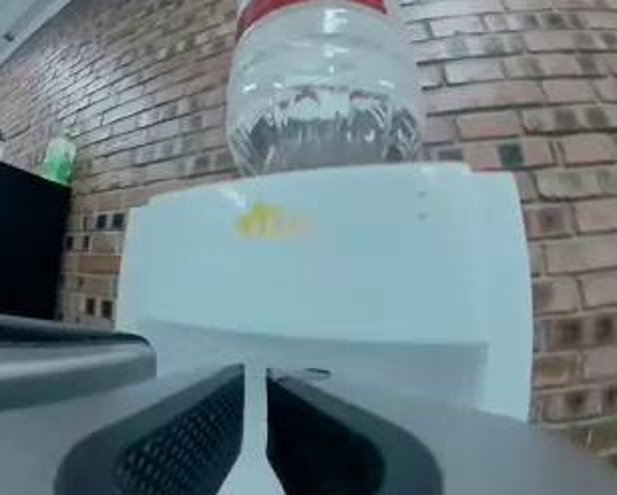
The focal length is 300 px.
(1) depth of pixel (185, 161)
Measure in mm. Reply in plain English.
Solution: In this image, the depth of pixel (185, 161) is roughly 666 mm.
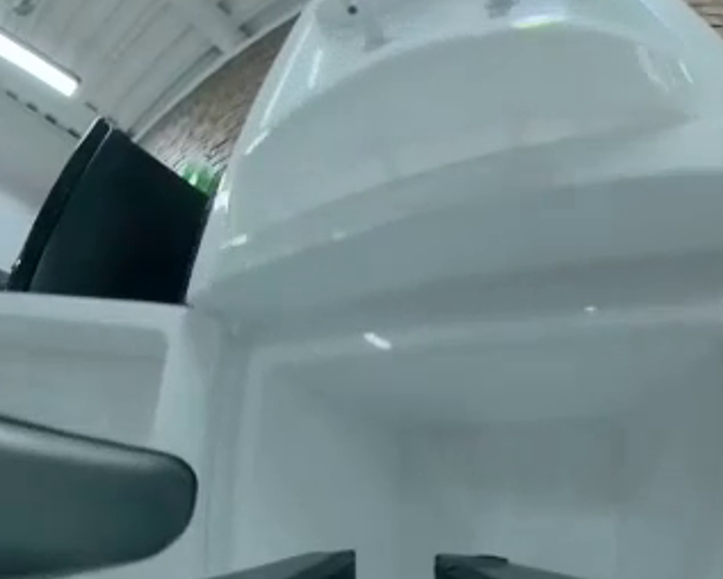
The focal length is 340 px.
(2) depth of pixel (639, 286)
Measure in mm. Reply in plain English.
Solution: In this image, the depth of pixel (639, 286) is roughly 109 mm.
